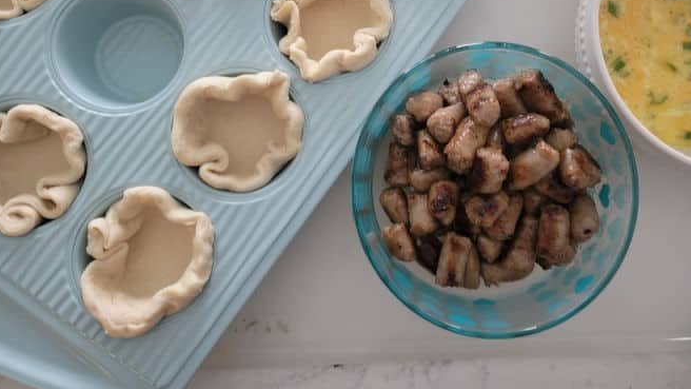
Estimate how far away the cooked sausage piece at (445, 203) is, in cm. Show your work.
Endpoints: (444, 179), (444, 226)
Actual span ≈ 2.3 cm
Span in the image = 226 - 179 = 47 px
Focal length ≈ 660 px
Distance = focal length · actual span / span in the image = 660 · 2.3 / 47 = 32.3 cm
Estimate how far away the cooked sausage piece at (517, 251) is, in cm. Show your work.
Endpoints: (537, 222), (484, 281)
Actual span ≈ 4.0 cm
Span in the image = √((537 - 484)² + (281 - 222)²) = 79 px
Distance = focal length · actual span / span in the image = 660 · 4.0 / 79 = 33.4 cm
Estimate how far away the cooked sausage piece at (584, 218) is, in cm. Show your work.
Endpoints: (583, 193), (586, 241)
Actual span ≈ 2.4 cm
Span in the image = √((586 - 583)² + (241 - 193)²) = 48 px
Distance = focal length · actual span / span in the image = 660 · 2.4 / 48 = 33.0 cm
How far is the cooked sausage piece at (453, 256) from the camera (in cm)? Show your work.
Endpoints: (458, 234), (447, 286)
Actual span ≈ 2.6 cm
Span in the image = √((458 - 447)² + (286 - 234)²) = 53 px
Distance = focal length · actual span / span in the image = 660 · 2.6 / 53 = 32.4 cm
